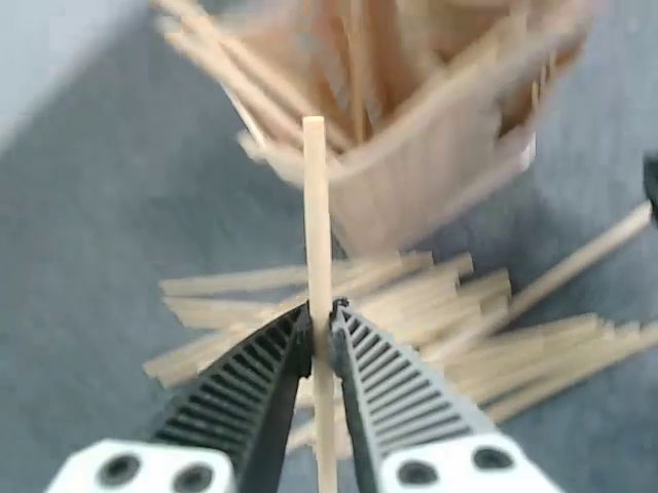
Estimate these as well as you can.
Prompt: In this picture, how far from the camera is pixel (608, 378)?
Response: It's 26.3 centimeters away.

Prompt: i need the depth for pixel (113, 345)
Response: Estimated at 33.3 centimeters.

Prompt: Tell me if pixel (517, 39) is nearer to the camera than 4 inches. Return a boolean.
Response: false

